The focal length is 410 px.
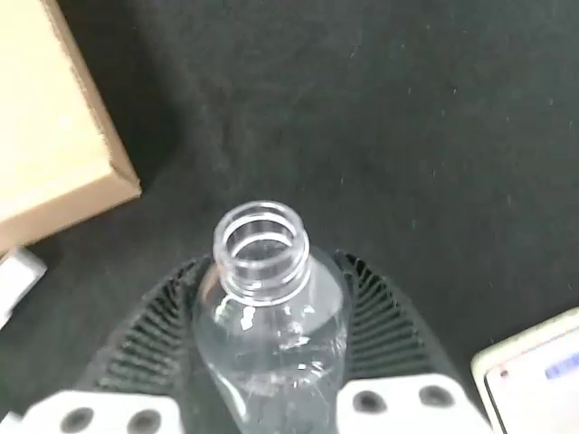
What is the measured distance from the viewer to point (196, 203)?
206 mm

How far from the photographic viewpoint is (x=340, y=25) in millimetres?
224

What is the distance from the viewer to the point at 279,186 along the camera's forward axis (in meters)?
0.211

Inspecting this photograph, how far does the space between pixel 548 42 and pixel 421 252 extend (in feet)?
0.475

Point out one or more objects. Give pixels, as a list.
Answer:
- uncapped bottle (264,299)

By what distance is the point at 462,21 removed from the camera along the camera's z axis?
0.758ft

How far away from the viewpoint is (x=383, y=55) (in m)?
0.224

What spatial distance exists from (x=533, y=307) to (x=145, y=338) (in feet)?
0.669

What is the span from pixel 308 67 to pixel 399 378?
177mm

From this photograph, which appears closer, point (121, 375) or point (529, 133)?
point (121, 375)

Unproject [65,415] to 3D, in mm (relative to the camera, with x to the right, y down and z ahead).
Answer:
(-39, 37, 74)

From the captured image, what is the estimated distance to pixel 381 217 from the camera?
21.4 centimetres

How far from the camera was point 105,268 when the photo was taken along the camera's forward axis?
19.8 cm

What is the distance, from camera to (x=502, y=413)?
0.200 metres

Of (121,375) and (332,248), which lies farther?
(332,248)

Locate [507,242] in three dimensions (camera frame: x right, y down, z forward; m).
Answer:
(0.118, 0.016, 0.219)

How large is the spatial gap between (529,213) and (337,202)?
0.105m
